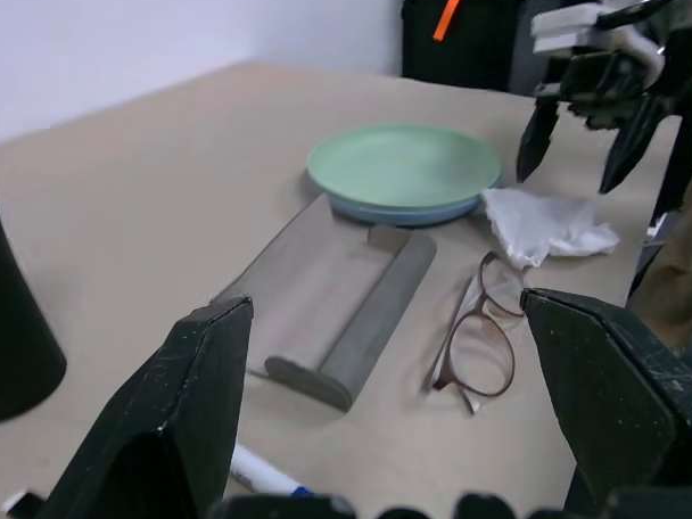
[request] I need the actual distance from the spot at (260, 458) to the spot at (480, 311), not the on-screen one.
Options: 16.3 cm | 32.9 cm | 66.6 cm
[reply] 16.3 cm
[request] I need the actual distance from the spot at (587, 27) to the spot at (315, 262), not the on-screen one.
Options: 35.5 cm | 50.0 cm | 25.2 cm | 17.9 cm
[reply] 25.2 cm
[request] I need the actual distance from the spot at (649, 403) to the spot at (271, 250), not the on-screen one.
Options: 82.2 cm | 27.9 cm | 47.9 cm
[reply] 27.9 cm
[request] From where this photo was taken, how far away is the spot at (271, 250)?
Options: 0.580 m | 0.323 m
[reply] 0.323 m
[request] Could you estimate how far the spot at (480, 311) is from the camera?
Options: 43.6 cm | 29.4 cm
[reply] 29.4 cm
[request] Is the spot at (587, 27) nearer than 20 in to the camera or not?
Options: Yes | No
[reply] Yes
